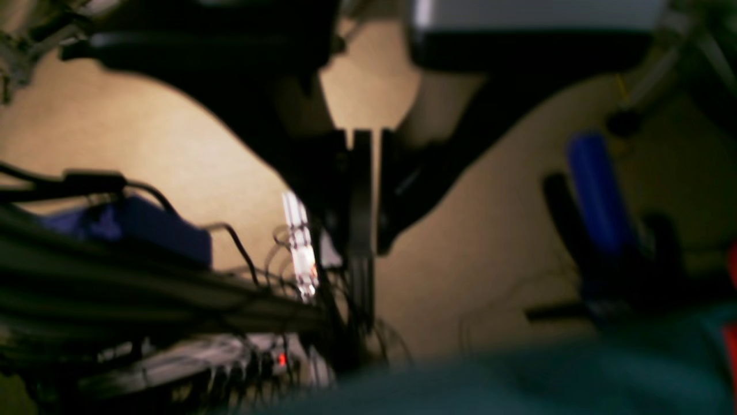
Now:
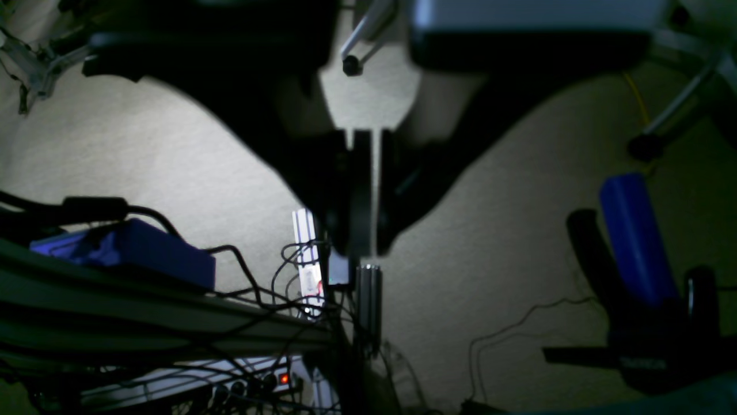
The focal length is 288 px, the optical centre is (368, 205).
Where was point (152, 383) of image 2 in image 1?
[151, 369]
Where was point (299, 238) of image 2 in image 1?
[290, 221]
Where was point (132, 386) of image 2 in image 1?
[131, 373]
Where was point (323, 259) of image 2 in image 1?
[315, 243]
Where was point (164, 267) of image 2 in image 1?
[164, 242]
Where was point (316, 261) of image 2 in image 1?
[309, 245]
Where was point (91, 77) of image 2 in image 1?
[67, 62]
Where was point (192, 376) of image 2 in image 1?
[191, 360]
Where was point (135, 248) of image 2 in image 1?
[135, 223]
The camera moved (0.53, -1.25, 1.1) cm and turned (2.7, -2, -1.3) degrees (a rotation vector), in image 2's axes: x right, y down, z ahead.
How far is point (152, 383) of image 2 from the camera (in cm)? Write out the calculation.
Match in image 1: (151, 369)
Lens distortion: too large to triangulate
Depth by eye ≈ 99.0 cm
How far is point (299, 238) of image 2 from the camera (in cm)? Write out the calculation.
Match in image 1: (290, 221)
Lens distortion: small
With the camera's turn undone = (290, 221) rotated by (-2.7, 2, 1.3) degrees = (300, 233)
Parallax in y = 233 − 238 = -5 px, too small to triangulate
Depth by eye ≈ 108.0 cm
